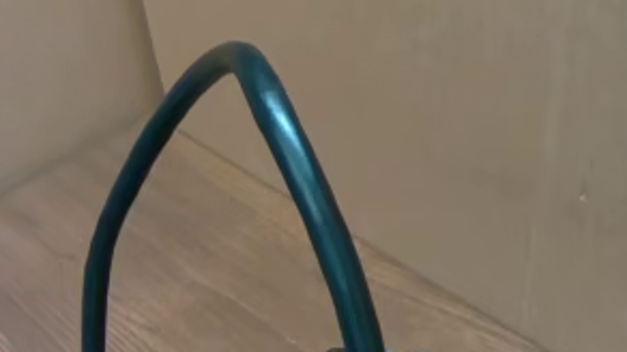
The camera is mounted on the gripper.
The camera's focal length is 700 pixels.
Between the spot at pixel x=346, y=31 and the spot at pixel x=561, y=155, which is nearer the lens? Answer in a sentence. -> The spot at pixel x=561, y=155 is nearer the lens.
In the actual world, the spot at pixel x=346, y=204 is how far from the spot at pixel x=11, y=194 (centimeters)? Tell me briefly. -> Best guess: 51.9 centimeters.
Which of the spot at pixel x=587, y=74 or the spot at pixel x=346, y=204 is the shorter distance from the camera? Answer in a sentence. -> It's the spot at pixel x=587, y=74.
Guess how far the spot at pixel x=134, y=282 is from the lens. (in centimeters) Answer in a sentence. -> The camera is 91.4 centimeters from the spot at pixel x=134, y=282.
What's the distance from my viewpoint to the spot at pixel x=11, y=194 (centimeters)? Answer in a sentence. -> I'd say 108.9 centimeters.
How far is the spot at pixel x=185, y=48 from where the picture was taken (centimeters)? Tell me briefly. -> Close to 102.8 centimeters.
